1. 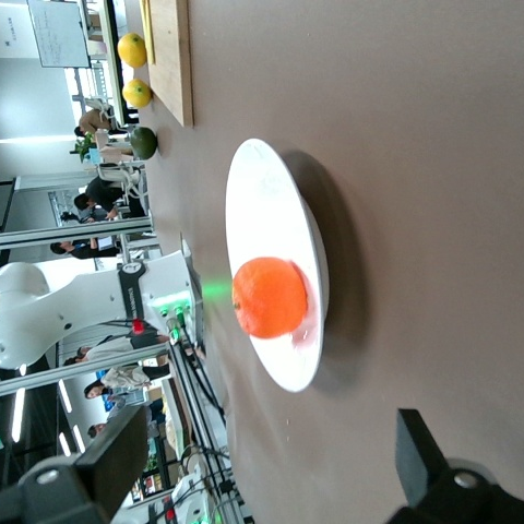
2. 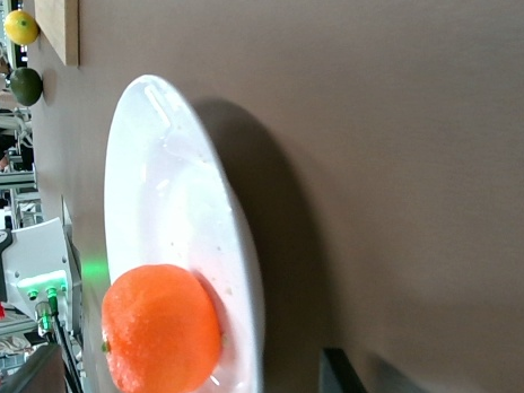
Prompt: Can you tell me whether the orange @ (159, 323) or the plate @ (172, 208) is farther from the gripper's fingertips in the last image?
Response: the plate

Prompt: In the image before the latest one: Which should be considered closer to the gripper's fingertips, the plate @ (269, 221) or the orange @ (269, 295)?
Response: the orange

